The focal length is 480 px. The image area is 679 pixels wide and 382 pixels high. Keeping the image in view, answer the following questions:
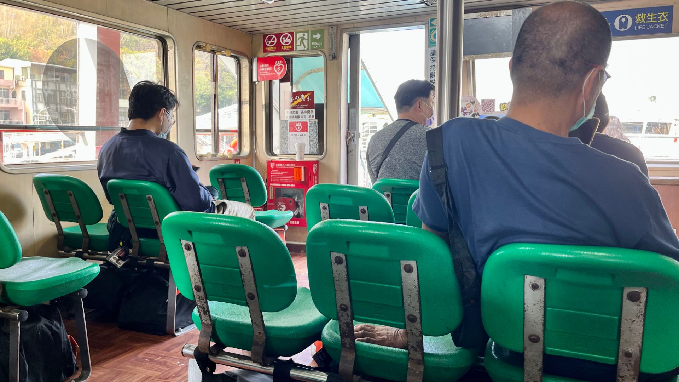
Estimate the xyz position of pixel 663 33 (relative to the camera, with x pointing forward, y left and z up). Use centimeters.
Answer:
(403, -274, 133)

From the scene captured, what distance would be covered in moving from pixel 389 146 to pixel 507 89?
7.70ft

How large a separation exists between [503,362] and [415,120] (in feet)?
6.49

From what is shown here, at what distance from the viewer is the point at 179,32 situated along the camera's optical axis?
4.62m

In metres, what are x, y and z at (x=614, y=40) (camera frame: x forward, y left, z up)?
(4.16, -2.39, 1.31)

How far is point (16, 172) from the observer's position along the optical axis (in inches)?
129

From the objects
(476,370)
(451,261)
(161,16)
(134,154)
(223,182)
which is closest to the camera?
(451,261)

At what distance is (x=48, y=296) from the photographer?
1.98 metres

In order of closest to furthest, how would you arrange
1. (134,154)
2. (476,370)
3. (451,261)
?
(451,261)
(476,370)
(134,154)

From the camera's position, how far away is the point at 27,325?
6.82 feet

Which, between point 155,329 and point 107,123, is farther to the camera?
point 107,123

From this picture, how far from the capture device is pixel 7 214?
3.24 metres

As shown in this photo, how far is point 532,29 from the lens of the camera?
1.11 meters

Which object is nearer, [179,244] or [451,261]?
[451,261]

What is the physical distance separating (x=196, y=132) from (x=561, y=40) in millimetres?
4384

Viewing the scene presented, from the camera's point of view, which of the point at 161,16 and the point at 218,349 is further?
the point at 161,16

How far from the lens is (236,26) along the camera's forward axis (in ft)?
17.0

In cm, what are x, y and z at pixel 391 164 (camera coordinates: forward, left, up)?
(273, -30, 15)

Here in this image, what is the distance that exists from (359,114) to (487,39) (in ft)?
5.04

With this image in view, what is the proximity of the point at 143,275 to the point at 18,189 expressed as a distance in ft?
3.85

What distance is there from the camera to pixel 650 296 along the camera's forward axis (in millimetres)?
912

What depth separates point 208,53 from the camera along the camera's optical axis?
5.11 meters

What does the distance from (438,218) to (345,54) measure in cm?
430
